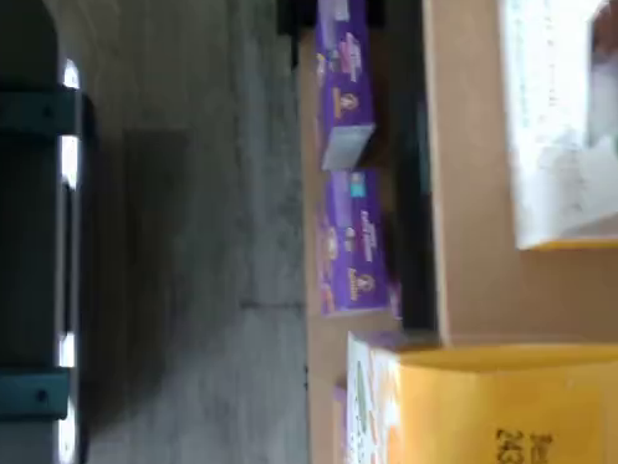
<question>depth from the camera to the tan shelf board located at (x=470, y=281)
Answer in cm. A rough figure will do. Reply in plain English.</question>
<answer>Maybe 28 cm.</answer>
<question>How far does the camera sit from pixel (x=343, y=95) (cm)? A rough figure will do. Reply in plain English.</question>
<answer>Depth: 75 cm.</answer>
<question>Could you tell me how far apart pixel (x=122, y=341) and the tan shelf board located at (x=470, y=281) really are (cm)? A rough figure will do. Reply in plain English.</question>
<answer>I get 76 cm.</answer>
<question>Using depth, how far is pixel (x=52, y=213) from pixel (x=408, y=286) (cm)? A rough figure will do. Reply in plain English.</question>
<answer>approx 43 cm</answer>
